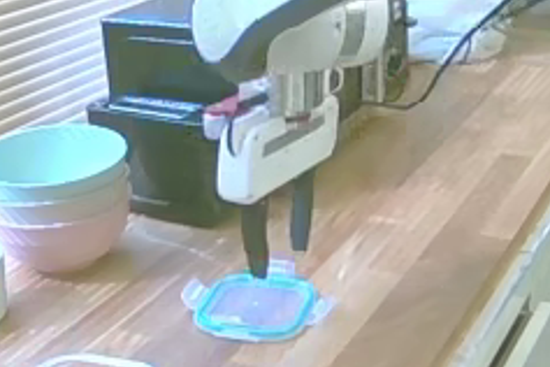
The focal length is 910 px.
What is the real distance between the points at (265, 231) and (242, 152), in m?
0.11
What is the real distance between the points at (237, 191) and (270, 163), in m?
0.05
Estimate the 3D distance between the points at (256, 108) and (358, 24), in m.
0.14
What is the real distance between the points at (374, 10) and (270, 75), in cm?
10.4
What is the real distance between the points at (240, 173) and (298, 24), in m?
0.20
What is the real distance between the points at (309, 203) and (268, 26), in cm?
33.0
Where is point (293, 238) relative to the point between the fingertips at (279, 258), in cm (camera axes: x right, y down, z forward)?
1.7, -2.3, 3.0
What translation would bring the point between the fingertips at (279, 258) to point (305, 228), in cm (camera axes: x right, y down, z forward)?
2.9, -3.3, 1.7
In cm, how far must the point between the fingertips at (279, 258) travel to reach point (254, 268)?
4.8
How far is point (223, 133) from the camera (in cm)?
85.8
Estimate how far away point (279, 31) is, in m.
0.69
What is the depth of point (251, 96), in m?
0.88
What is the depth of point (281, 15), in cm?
67.8
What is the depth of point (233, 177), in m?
0.86
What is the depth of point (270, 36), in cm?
70.4
